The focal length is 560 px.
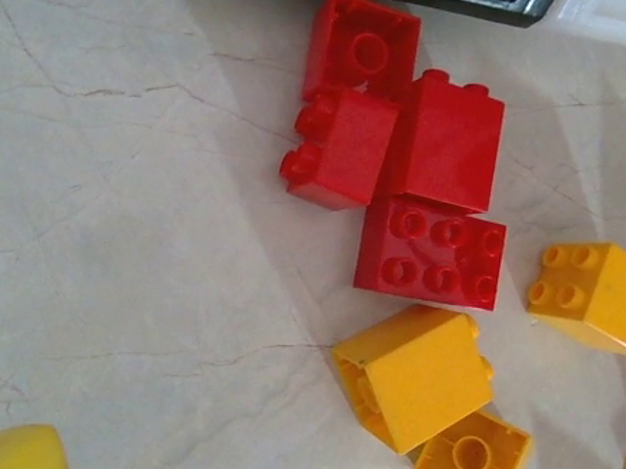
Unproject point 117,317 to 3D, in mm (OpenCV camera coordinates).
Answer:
(-60, 26, 176)

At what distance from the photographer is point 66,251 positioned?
6.76 inches

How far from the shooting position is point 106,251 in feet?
0.575

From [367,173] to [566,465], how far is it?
159 millimetres

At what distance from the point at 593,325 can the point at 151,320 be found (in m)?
0.152

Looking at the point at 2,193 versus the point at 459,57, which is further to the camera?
the point at 459,57

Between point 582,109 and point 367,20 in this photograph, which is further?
point 582,109

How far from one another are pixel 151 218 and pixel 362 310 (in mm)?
79

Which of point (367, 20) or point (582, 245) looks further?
point (582, 245)

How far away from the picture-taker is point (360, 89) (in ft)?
0.604

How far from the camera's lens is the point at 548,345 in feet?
0.743

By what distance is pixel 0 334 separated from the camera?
166 mm

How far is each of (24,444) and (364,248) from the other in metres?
0.131

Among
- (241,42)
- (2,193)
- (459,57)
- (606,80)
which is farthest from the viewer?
(606,80)

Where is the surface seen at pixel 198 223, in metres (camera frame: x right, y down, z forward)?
(-0.037, -0.004, 0.184)

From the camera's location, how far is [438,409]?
0.573ft

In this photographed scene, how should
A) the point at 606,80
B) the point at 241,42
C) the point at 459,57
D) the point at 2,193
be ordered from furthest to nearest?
the point at 606,80 > the point at 459,57 > the point at 241,42 > the point at 2,193

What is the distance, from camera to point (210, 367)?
0.184m

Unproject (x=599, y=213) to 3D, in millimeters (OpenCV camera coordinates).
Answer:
(124, -9, 236)

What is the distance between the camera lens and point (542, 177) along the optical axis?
227 mm

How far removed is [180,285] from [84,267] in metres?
0.029

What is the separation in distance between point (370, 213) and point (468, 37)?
84 mm

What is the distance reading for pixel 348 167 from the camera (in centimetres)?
16.7
